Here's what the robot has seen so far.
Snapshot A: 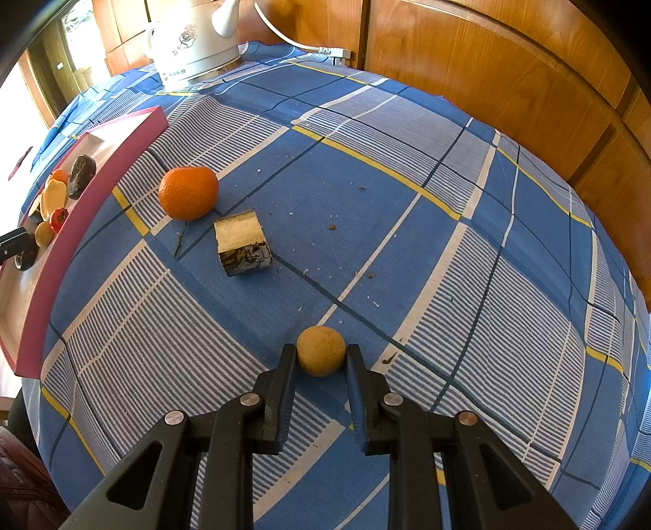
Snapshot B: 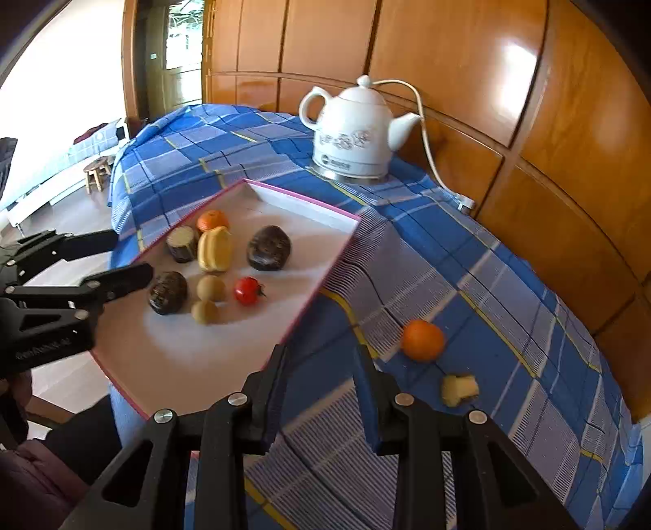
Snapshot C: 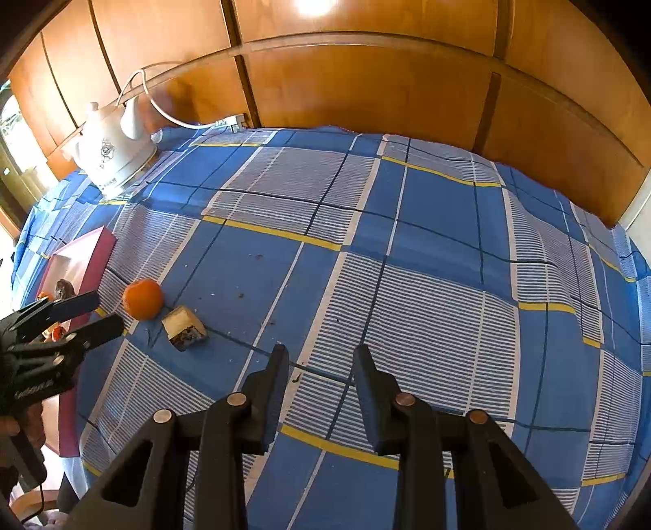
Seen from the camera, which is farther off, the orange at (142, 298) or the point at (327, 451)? Looks like the orange at (142, 298).
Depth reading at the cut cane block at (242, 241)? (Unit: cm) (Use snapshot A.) Its depth is about 12 centimetres.
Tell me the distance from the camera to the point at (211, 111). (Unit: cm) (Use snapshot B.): The camera is 68 centimetres from the point at (211, 111).
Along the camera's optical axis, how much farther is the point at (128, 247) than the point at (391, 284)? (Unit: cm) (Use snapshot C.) Close to 4 centimetres.
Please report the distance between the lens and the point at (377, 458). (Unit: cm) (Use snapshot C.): It's roughly 14 centimetres from the lens.
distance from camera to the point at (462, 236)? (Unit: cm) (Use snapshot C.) Depth: 22 centimetres.
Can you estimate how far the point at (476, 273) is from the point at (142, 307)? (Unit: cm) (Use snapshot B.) I'd say 43 centimetres.
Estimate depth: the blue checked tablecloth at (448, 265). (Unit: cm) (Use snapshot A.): It's 15 centimetres away.
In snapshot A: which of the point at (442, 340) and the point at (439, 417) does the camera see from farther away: the point at (442, 340)
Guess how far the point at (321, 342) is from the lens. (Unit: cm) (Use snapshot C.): I'd estimate 18 centimetres.
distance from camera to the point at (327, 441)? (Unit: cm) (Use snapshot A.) The camera is 11 centimetres from the point at (327, 441).
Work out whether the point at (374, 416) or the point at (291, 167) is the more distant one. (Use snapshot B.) It's the point at (291, 167).
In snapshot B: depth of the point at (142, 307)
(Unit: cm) I'd say 21 centimetres.
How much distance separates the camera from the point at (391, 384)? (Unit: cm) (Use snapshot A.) Roughly 12 centimetres from the viewpoint.
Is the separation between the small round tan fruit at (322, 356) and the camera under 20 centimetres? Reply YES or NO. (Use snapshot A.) YES.
